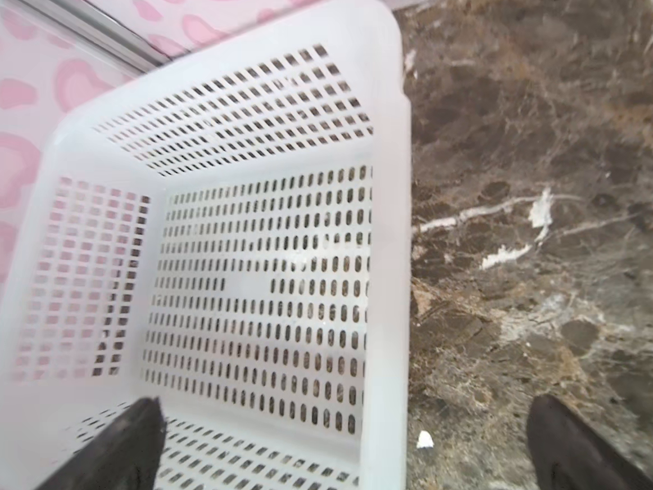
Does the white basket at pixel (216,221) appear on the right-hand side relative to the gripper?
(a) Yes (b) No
(b) No
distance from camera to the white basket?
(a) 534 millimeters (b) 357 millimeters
(b) 357 millimeters
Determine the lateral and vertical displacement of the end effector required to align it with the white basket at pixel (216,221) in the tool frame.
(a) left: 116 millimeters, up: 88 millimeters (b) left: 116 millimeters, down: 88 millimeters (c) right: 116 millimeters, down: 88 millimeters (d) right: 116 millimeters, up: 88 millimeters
(b) left: 116 millimeters, down: 88 millimeters
